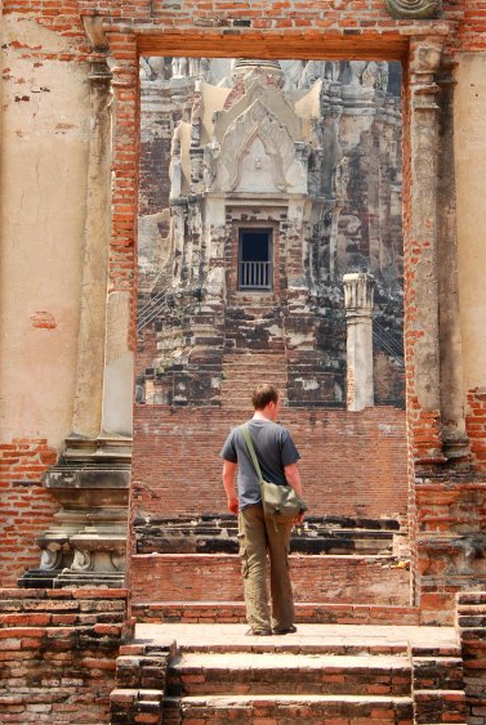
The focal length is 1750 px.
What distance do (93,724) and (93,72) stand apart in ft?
16.5

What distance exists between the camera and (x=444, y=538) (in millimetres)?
11264

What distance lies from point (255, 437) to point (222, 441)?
17268 millimetres

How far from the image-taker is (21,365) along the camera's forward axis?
38.6 ft

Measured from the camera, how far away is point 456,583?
11.2m

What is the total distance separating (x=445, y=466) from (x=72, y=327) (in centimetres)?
265

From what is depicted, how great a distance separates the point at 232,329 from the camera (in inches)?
1310

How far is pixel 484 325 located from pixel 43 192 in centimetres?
311

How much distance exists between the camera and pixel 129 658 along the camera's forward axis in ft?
27.9

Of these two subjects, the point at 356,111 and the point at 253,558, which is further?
the point at 356,111

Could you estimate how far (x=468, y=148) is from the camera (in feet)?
39.1

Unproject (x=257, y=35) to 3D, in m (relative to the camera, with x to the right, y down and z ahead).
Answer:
(0.10, -2.22, 11.82)

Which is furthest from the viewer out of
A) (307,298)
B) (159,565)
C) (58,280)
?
(307,298)

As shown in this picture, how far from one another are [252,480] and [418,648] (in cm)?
157

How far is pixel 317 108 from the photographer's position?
3544 cm

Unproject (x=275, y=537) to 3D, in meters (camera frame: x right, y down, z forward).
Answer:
(0.18, 0.96, 9.71)

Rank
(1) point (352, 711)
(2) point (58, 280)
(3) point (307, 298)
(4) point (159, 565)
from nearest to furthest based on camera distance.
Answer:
(1) point (352, 711) < (2) point (58, 280) < (4) point (159, 565) < (3) point (307, 298)

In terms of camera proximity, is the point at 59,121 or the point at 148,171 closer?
the point at 59,121

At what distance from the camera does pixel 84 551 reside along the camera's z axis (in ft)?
37.2

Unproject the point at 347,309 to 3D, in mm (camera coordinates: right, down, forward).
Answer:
(1997, -1010, 33510)

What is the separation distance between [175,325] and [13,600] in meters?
24.7

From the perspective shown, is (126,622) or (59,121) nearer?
(126,622)

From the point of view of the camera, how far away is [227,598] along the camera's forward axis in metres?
15.6
